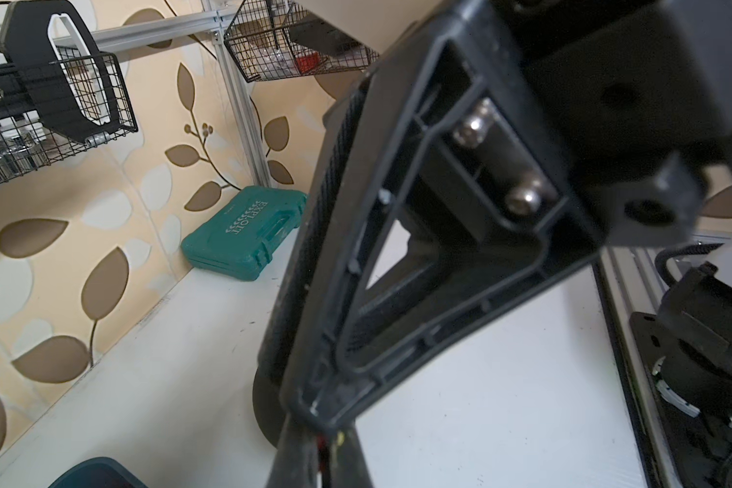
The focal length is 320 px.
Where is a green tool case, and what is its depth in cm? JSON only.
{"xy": [232, 245], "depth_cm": 63.5}
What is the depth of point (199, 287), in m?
0.633
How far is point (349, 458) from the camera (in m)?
0.066
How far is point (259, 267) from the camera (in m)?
0.628
